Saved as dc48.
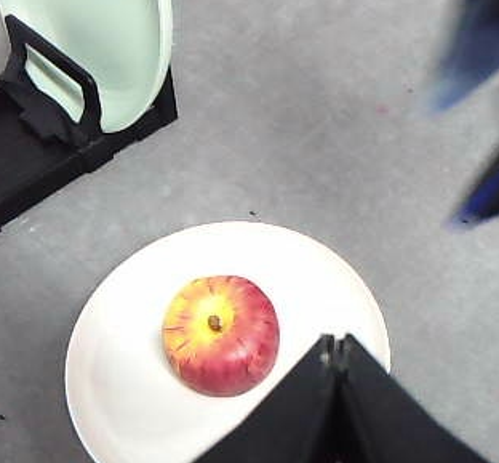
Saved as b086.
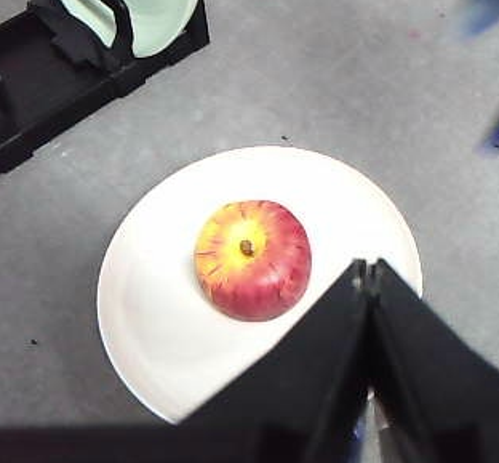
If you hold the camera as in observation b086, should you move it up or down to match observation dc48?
up

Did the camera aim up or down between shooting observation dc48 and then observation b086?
down

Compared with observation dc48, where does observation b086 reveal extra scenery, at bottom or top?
bottom

